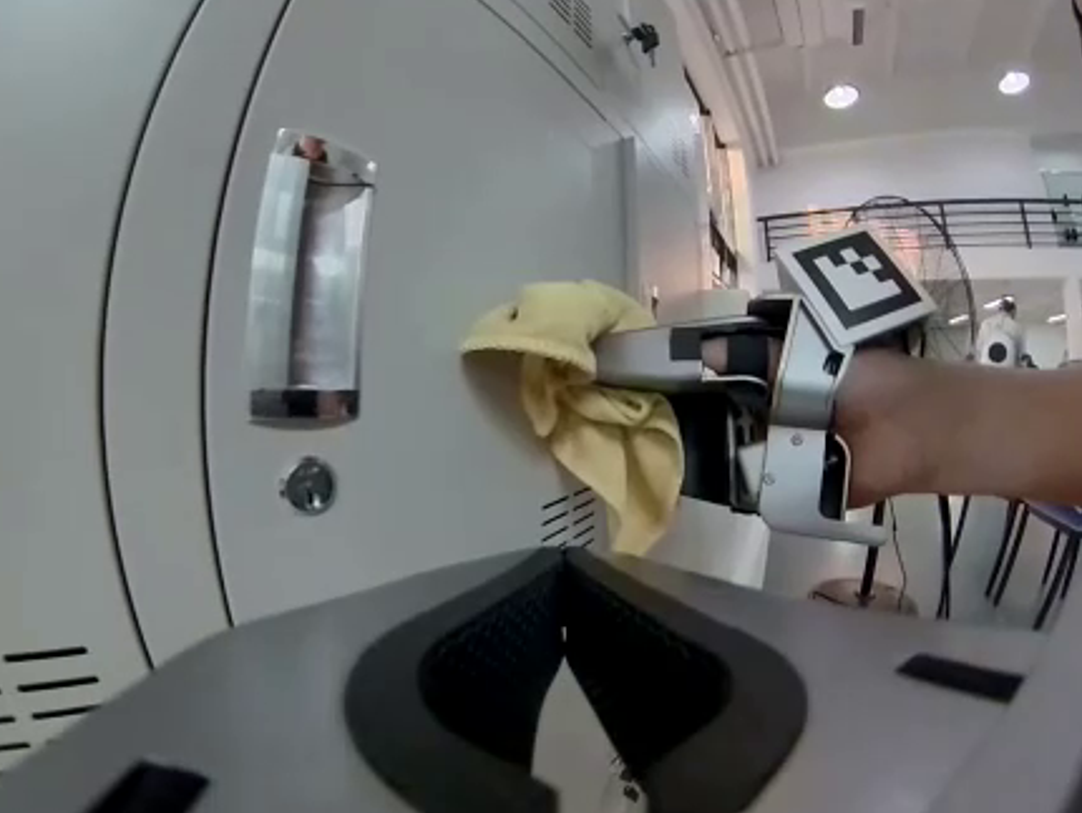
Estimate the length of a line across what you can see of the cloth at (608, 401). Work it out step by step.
Physical size: about 14.8 cm
Edge pixels: (522, 289), (679, 493)
Size in the image = sqrt((679 - 522)^2 + (493 - 289)^2) = 257 px
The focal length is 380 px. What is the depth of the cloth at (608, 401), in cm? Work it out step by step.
Distance = focal length * physical size / size in the image = 380 * 14.8 / 257 = 21.9 cm
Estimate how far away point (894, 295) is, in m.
0.147
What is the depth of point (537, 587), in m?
0.090
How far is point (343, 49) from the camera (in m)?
0.123
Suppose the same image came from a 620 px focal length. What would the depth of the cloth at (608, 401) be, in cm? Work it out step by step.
Distance = focal length * physical size / size in the image = 620 * 14.8 / 257 = 35.7 cm
